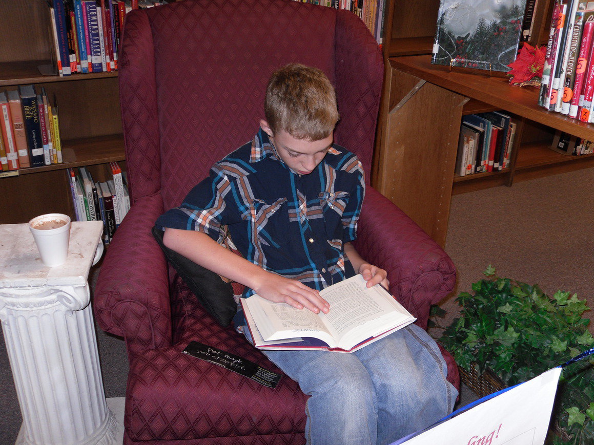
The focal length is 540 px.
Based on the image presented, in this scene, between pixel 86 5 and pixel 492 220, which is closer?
pixel 86 5

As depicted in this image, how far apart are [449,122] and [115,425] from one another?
5.36 feet

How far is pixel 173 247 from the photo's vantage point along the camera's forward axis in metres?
1.27

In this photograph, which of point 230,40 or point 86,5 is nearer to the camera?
point 230,40

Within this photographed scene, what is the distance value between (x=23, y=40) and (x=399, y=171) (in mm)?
1581

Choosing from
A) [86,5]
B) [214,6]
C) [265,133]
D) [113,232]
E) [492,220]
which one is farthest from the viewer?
[492,220]

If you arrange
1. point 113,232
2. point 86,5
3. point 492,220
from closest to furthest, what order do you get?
1. point 86,5
2. point 113,232
3. point 492,220

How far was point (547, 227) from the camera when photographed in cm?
275

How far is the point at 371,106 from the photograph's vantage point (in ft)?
5.47

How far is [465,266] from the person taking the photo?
2.42m

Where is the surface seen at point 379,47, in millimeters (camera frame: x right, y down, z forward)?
(251, -537, 1653)

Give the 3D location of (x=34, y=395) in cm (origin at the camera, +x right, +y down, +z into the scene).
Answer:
(-64, 42, 131)

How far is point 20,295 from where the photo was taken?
3.87 ft

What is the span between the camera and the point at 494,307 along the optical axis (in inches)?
62.7

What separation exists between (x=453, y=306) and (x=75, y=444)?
1.44m

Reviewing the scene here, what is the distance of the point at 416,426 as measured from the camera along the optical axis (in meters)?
1.14

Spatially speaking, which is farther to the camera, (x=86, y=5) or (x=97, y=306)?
(x=86, y=5)

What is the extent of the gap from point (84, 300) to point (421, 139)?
1.48 metres

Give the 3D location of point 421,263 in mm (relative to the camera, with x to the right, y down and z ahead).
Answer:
(299, 100, 1295)

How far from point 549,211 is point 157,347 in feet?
7.91

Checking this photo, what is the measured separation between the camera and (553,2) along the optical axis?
2789mm

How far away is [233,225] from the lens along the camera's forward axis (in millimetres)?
1387

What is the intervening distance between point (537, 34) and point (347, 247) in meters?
1.60
